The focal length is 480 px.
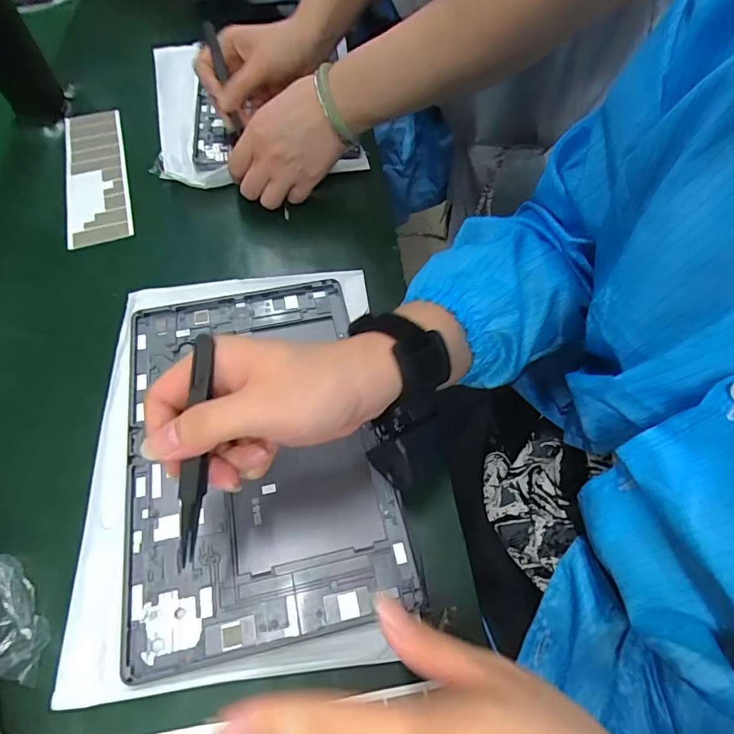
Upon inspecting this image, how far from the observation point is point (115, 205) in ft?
1.538

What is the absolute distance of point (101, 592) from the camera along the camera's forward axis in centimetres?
27.8

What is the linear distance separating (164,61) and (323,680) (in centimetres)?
69.6

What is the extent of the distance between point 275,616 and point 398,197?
29.58 inches

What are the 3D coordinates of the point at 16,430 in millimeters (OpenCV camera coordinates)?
(-258, 47, 351)

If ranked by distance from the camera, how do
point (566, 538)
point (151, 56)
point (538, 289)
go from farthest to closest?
1. point (151, 56)
2. point (566, 538)
3. point (538, 289)

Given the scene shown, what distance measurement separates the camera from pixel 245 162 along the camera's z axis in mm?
416

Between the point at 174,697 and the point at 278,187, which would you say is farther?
the point at 278,187

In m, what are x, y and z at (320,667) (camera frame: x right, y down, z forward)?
(-0.025, 0.162, 0.259)

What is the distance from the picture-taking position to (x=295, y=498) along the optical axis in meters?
0.312

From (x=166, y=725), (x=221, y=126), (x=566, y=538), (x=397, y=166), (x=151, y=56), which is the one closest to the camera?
(x=166, y=725)

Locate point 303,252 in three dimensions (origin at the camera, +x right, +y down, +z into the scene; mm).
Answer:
(-58, -103, 430)

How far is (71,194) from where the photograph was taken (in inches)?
19.19

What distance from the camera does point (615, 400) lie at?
246mm

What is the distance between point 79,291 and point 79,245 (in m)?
0.056

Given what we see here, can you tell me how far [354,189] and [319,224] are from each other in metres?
0.059

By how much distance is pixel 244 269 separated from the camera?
0.419 meters

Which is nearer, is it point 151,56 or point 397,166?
point 151,56

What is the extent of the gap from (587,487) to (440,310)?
5.68 inches

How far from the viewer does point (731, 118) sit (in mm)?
185

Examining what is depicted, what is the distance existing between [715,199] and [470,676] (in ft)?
0.729

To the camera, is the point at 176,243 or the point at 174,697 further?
the point at 176,243

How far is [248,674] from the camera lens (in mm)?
256
